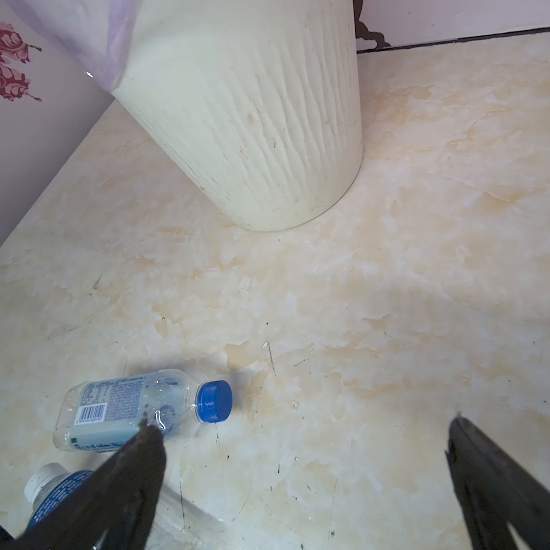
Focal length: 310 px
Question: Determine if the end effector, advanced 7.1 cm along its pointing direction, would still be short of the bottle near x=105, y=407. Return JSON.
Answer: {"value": true}

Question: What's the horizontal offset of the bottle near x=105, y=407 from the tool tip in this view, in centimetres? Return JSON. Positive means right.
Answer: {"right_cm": -17.5}

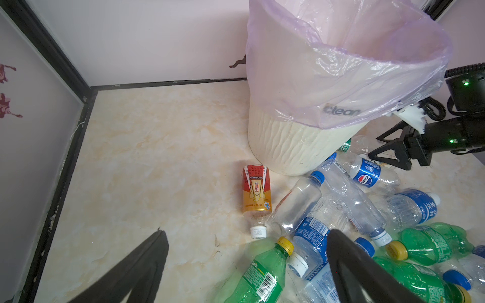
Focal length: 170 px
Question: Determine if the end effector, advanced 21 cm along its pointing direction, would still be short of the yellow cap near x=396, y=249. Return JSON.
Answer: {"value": false}

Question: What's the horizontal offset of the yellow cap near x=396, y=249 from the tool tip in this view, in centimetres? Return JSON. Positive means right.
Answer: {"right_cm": 29.1}

